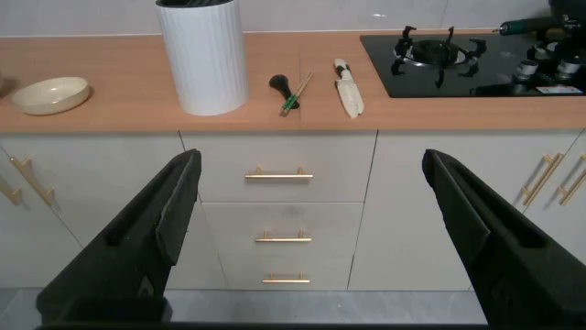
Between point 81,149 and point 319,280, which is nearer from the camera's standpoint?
point 81,149

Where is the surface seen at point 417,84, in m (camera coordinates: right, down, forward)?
(0.268, -0.171, 0.639)

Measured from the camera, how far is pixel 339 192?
665mm

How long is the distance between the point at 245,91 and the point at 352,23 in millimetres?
548

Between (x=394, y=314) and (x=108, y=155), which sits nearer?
(x=108, y=155)

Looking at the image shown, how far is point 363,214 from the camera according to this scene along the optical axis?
711 mm

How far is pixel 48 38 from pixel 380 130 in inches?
44.97

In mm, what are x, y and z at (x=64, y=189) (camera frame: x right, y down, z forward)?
(-529, 58, 680)

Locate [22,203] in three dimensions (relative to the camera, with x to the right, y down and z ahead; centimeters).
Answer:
(-67.3, 9.9, 73.0)

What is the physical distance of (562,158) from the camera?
1.931ft

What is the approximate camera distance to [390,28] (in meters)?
0.95

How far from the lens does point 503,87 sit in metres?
0.63

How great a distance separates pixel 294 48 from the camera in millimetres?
834

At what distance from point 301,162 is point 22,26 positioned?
1.11 meters

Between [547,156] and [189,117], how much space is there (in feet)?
2.28

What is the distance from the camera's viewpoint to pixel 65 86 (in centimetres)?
64.4

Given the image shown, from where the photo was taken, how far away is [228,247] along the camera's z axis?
0.80 m

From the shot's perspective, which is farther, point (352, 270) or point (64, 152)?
point (352, 270)

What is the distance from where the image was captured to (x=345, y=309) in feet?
3.24

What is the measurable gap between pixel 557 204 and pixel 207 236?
845 millimetres

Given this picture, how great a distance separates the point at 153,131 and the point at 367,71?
1.582 ft
